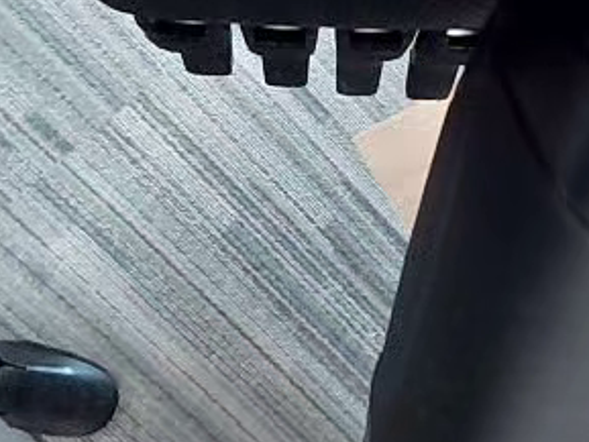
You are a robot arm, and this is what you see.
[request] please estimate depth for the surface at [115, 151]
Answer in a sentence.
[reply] Seen from the camera, the surface at [115, 151] lies at a depth of 23.4 in.
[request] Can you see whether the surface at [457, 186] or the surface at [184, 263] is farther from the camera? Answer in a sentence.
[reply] Out of the surface at [457, 186] and the surface at [184, 263], the one further from the camera is the surface at [184, 263].
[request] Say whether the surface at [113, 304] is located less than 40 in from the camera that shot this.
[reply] Yes
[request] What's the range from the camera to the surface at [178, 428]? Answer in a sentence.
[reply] From the lens, the surface at [178, 428] is about 24.0 in away.
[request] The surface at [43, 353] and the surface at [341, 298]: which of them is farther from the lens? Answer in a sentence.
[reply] Between the surface at [43, 353] and the surface at [341, 298], the one lying at greater depth is the surface at [341, 298].
